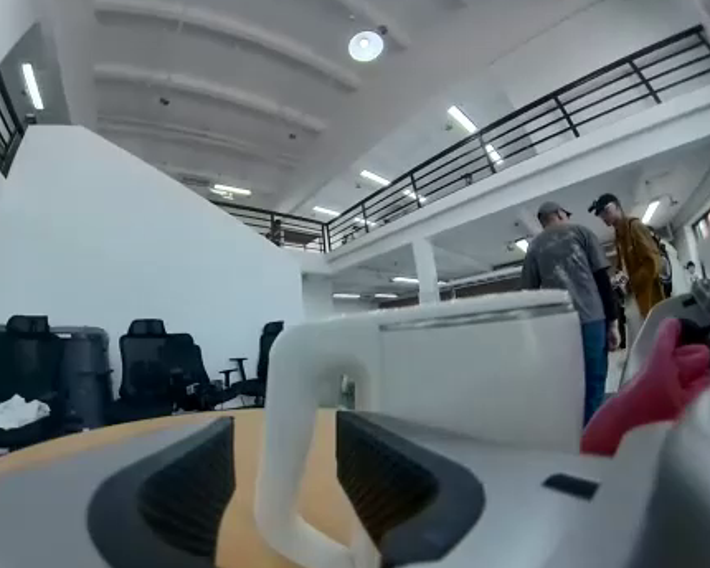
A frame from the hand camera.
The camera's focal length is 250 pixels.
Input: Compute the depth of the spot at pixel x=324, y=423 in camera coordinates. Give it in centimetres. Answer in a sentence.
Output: The estimated depth of the spot at pixel x=324, y=423 from the camera is 61.9 centimetres.
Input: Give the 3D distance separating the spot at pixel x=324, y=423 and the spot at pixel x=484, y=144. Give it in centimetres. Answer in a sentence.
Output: The segment joining the spot at pixel x=324, y=423 and the spot at pixel x=484, y=144 has a length of 468.9 centimetres.
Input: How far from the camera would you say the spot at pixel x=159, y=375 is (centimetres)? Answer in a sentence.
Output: The spot at pixel x=159, y=375 lies at roughly 169.2 centimetres from the camera.
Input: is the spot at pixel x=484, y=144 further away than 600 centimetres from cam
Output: No
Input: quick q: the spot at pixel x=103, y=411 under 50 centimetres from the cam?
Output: No
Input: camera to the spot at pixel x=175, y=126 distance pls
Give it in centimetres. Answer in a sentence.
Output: From the lens, the spot at pixel x=175, y=126 is about 457.2 centimetres away.
